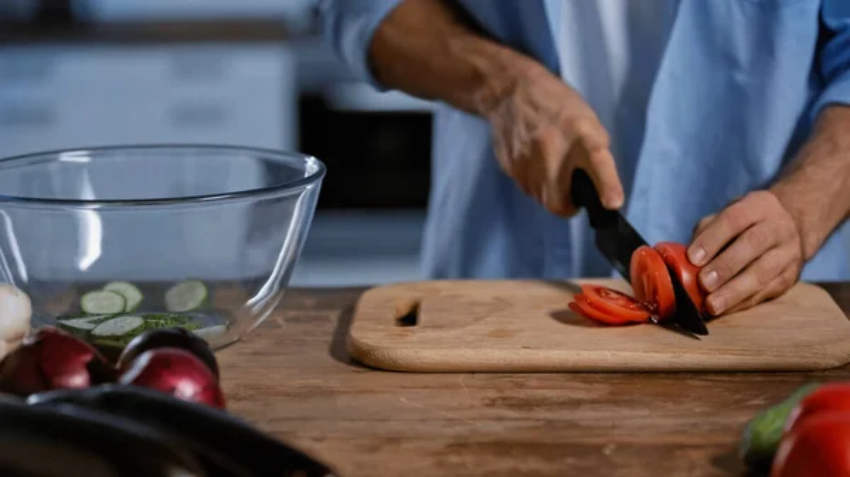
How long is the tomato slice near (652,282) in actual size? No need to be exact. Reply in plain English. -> The span of the tomato slice near (652,282) along its longest direction is 6 cm.
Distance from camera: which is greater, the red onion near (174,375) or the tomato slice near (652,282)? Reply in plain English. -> Depth comparison of the red onion near (174,375) and the tomato slice near (652,282): the farther is the tomato slice.
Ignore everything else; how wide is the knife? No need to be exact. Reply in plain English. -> From the image, the width of the knife is estimated at 3 cm.
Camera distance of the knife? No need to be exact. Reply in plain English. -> From the lens, the knife is about 149 cm away.
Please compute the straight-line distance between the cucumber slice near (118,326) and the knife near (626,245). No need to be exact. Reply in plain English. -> The estimated distance from the knife near (626,245) to the cucumber slice near (118,326) is 43 cm.
